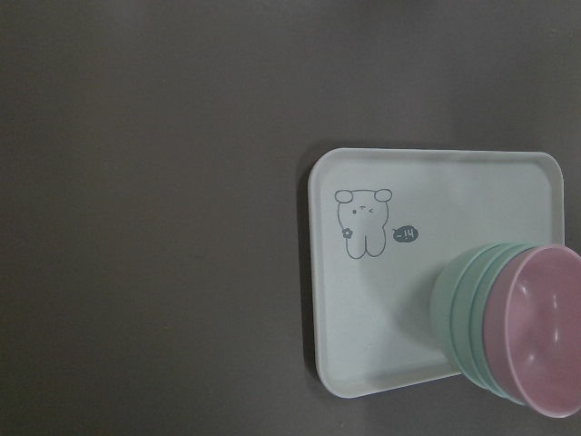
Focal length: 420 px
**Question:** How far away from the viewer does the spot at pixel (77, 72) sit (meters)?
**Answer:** 0.300 meters

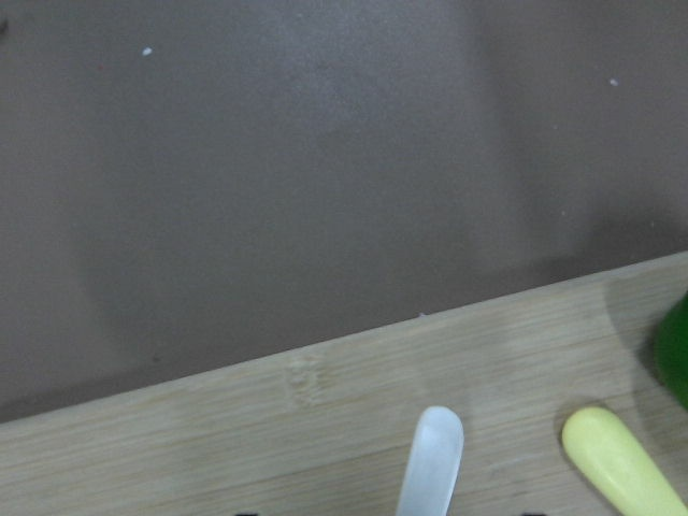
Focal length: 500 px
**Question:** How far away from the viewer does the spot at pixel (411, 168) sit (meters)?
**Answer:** 0.196 meters

